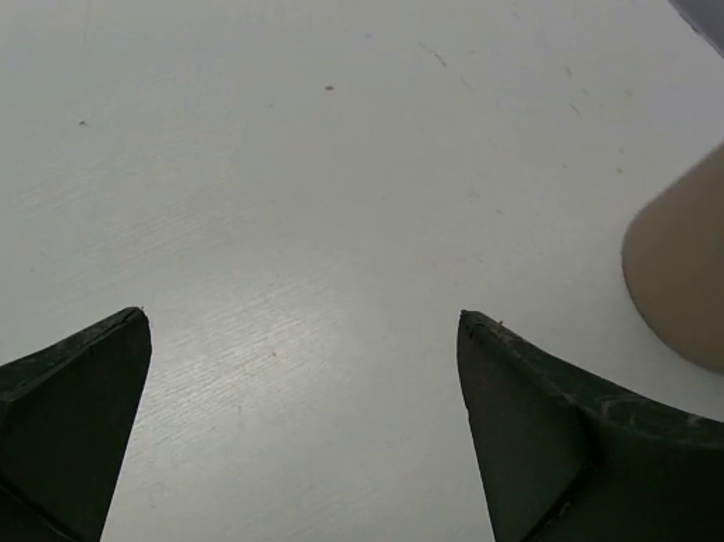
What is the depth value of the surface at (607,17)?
572 mm
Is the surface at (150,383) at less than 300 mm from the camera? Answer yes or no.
no
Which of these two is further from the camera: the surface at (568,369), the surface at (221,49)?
the surface at (221,49)
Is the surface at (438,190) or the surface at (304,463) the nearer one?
the surface at (304,463)
